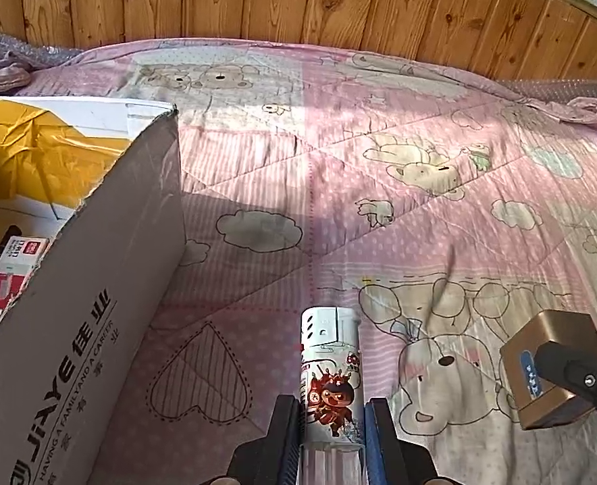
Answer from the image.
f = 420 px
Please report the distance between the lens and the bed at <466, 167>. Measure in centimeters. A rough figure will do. Approx. 44 cm
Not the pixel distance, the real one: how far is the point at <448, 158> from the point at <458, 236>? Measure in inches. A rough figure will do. Approx. 5 in
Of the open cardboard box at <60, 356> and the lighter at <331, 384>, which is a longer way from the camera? The open cardboard box
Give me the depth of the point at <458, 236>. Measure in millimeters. Approx. 351 mm
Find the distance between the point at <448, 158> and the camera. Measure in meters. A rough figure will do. Approx. 0.45 m
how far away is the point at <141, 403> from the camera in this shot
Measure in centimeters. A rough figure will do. Approx. 22 cm
